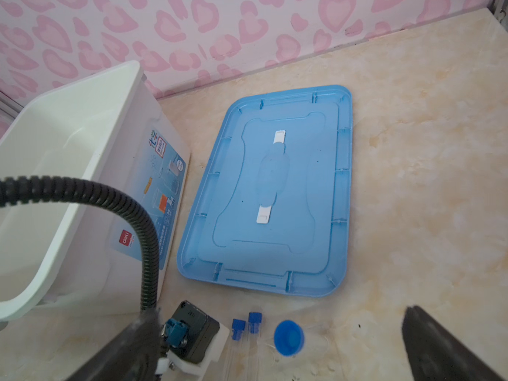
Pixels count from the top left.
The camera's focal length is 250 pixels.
> What distance along the pointing axis separates the jaws from the blue lid at 274,194?
0.266 m
> Looking at the image, how far left or right of the fingertips is the blue lid at 274,194?
left: 0.006 m
